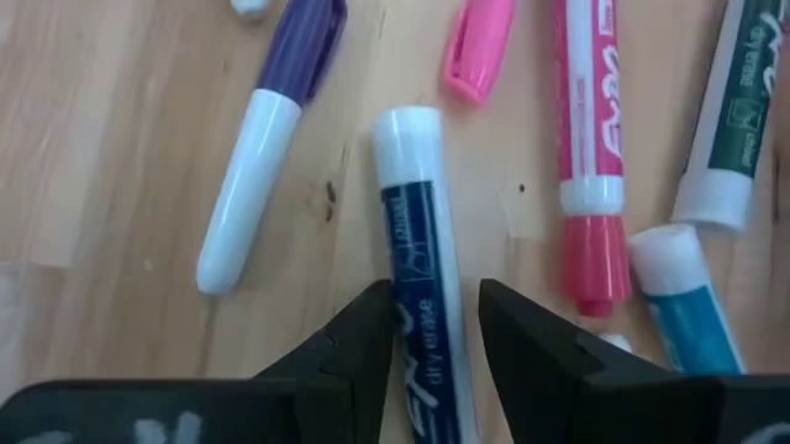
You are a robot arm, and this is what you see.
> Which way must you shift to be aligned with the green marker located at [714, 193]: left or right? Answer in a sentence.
In this image, the green marker located at [714, 193] sits on the gripper's right.
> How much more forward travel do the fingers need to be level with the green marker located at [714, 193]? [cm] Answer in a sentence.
In the pointing direction, the distance still to close between the jaws and the green marker located at [714, 193] is 1.5 centimetres.
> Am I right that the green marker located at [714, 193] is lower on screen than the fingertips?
No.
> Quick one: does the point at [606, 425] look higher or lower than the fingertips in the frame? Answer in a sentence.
The point at [606, 425] is lower in the frame.
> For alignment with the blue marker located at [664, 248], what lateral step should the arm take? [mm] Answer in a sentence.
Taken left-right from the claw, the blue marker located at [664, 248] is located 64 millimetres to the right.
